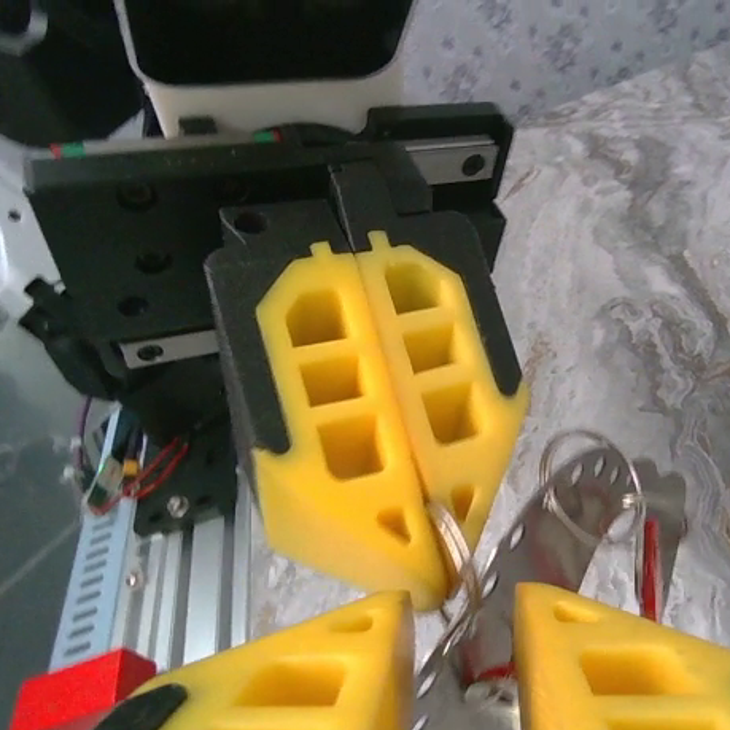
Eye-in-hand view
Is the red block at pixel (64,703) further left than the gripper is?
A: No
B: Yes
B
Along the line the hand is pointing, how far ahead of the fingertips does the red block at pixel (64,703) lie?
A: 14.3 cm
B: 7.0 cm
A
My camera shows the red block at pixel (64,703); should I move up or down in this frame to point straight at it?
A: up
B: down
B
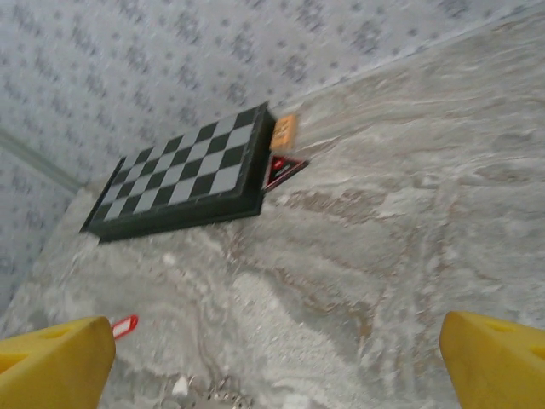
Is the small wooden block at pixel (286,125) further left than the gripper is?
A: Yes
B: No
B
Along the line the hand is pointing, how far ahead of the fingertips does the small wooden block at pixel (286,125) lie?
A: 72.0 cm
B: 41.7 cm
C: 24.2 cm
B
